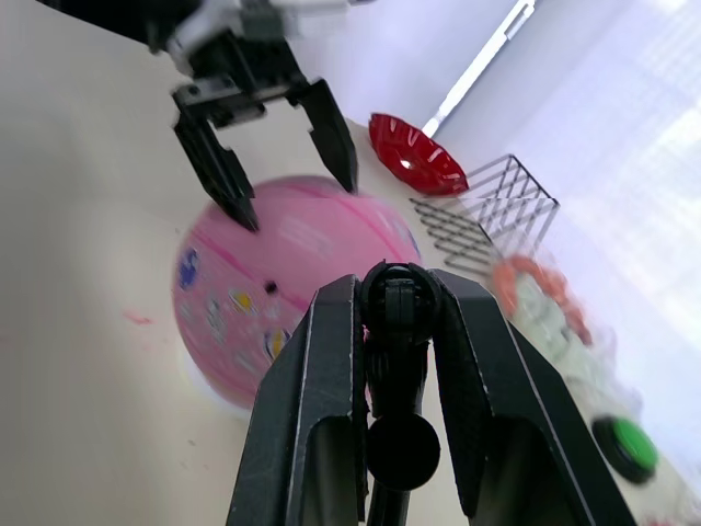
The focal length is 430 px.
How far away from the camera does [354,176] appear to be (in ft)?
0.955

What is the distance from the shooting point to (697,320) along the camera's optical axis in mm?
684

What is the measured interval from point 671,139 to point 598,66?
0.204 meters

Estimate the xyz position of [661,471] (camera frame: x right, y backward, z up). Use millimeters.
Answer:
(426, -579, -290)

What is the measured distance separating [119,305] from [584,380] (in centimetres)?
54.8

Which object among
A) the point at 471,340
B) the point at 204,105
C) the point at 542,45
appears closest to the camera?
the point at 471,340

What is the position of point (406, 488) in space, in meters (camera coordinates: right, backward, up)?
(0.011, -0.084, -0.045)

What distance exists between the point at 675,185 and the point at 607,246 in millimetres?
143

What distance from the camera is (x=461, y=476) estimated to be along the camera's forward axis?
0.239 ft

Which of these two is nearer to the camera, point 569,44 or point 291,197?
point 291,197

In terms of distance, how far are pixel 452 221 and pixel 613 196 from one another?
30.6 cm

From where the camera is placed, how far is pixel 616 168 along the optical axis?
0.783m

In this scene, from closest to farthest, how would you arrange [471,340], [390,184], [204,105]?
[471,340] → [204,105] → [390,184]

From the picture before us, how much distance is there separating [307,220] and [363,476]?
19.5cm

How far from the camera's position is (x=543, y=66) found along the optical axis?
2.931ft

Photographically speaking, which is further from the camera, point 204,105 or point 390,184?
point 390,184

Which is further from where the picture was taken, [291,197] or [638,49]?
[638,49]

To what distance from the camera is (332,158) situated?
29.0 cm

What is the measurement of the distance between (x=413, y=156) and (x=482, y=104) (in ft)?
0.791

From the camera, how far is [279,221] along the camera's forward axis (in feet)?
0.827

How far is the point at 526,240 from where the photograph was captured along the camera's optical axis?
2.363 feet

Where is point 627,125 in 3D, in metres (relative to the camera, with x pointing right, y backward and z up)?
(0.508, -0.775, 0.247)

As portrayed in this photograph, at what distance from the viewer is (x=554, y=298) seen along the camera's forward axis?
0.637 metres
